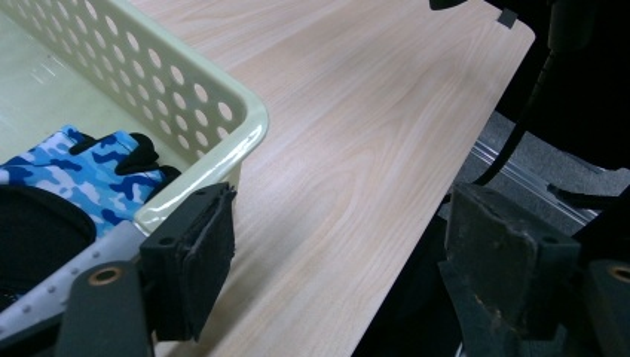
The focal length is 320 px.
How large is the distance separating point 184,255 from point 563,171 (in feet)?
5.567

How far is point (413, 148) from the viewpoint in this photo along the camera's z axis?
0.257 m

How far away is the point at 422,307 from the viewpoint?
28.5 centimetres

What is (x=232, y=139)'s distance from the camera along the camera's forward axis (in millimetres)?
118

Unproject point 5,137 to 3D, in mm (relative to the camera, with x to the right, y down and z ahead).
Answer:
(-177, -23, 183)

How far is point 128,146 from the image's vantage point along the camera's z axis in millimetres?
172

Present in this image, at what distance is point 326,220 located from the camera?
8.03 inches

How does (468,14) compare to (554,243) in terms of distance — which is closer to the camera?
(554,243)

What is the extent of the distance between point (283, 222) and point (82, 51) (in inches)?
6.23

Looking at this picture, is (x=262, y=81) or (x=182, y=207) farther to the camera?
(x=262, y=81)

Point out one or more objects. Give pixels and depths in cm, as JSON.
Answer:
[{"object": "glove", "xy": [89, 168], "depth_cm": 16.1}]

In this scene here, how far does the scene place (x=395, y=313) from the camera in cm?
28.1

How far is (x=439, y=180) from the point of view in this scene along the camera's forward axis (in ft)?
0.803

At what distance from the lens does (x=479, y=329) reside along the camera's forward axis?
0.269m

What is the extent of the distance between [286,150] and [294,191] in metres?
0.033

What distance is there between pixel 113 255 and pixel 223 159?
0.144 feet

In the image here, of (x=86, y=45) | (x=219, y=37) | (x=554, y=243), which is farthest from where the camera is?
(x=219, y=37)

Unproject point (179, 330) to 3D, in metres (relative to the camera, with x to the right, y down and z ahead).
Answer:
(-0.027, 0.030, 0.064)
